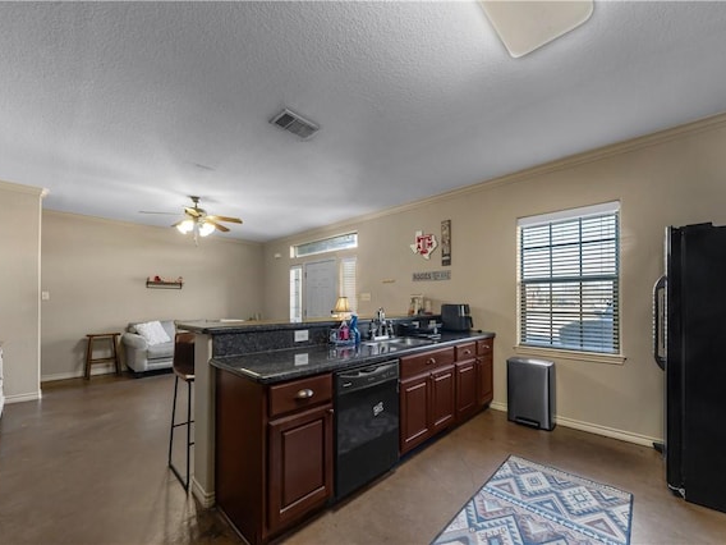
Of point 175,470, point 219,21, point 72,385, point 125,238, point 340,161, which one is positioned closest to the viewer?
point 219,21

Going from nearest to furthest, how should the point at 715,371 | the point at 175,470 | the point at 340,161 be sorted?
the point at 715,371 → the point at 175,470 → the point at 340,161

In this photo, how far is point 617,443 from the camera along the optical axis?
2.78 m

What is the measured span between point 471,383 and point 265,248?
20.0 feet

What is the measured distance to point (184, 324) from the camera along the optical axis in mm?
2385

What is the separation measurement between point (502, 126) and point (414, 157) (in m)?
0.87

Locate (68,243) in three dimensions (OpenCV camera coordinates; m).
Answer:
(-4.91, -0.48, 5.48)

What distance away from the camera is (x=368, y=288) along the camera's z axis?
536cm

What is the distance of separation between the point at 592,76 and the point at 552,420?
294 cm

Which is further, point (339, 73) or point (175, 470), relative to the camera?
point (175, 470)

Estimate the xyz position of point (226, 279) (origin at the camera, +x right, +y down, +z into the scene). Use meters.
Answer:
(-3.05, 0.16, 7.31)

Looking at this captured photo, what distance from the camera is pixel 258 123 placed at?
8.53 feet

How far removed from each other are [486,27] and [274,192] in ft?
10.5

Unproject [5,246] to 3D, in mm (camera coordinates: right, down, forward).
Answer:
(-4278, -313, 3956)

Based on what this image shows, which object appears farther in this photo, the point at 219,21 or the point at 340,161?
the point at 340,161

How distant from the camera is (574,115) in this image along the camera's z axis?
245cm

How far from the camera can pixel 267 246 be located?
7917 millimetres

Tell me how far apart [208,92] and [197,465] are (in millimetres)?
2494

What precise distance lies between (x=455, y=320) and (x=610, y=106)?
2412mm

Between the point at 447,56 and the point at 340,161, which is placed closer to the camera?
the point at 447,56

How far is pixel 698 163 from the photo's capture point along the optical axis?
100 inches

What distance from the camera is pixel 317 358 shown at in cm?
212

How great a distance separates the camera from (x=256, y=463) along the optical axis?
66.2 inches
